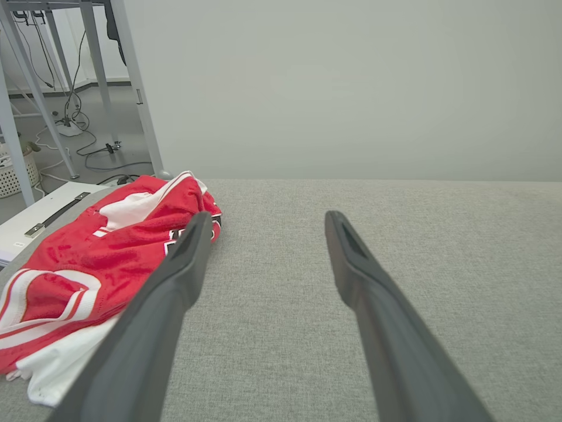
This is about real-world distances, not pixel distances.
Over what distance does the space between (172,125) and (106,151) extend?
1.045 m

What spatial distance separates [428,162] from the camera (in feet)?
2.228

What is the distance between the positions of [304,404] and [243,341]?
64 mm

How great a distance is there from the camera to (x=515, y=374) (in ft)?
0.727

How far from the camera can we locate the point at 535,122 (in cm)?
61.1

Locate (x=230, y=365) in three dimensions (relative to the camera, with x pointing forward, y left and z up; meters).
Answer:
(0.222, 0.039, -0.120)

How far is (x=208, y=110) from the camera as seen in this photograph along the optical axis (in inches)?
24.88

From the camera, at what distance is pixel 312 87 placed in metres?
0.592

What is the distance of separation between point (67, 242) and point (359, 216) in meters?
0.355

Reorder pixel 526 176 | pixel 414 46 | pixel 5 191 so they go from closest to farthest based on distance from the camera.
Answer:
pixel 414 46, pixel 526 176, pixel 5 191

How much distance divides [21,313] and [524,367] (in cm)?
39.8

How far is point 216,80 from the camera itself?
0.592 metres

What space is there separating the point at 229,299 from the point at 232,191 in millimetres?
201

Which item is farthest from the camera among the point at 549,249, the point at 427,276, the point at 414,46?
the point at 414,46

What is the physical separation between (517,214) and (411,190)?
0.426ft

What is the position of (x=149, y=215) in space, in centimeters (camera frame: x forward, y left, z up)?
(27.9, 13.3, -0.5)

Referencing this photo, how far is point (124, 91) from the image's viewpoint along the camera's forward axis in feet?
8.596

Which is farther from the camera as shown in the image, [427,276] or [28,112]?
[28,112]

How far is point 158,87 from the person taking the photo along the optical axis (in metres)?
0.607

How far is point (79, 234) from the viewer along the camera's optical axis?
0.324 metres

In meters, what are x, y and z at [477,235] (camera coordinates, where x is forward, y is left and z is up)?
(0.345, -0.226, -0.028)

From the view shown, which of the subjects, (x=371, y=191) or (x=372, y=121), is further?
(x=372, y=121)

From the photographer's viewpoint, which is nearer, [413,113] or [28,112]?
[413,113]
